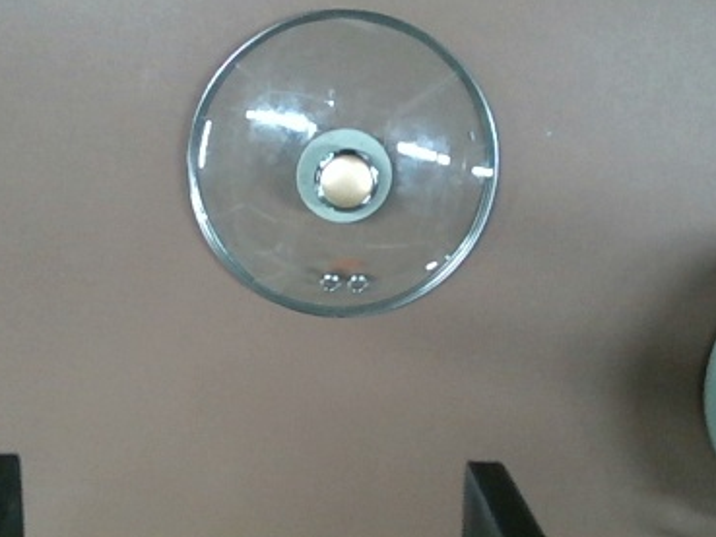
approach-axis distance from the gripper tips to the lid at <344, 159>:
14.8 inches
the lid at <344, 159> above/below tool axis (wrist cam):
2.8 inches up
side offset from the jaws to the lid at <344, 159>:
1.9 inches to the right
